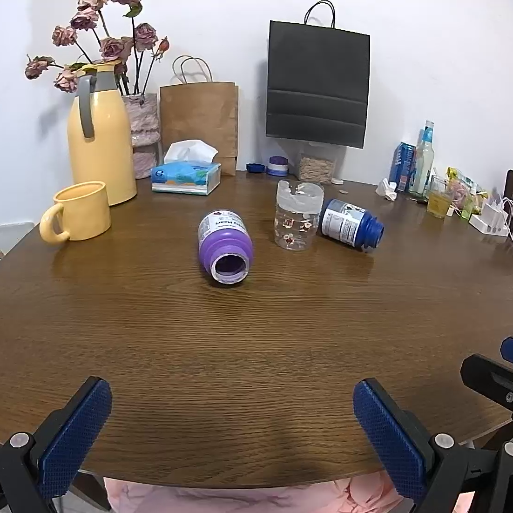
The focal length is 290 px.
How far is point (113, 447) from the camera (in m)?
0.181
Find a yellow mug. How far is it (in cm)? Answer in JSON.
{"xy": [82, 206], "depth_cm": 39.5}
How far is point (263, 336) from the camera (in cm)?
27.8
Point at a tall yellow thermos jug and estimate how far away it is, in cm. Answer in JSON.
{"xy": [99, 144], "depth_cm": 45.3}
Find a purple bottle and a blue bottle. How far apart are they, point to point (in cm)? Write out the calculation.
Purple bottle: pixel (226, 251), depth ≈ 30.1 cm
Blue bottle: pixel (343, 221), depth ≈ 40.2 cm
Offset in the image plane ≈ 18.6 cm
Depth offset = 40.2 - 30.1 = 10.1 cm
Straight-line distance = √(offset in the image plane² + depth offset²) = √(18.6² + 10.1²) = 21.2 cm
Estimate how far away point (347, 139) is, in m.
0.599
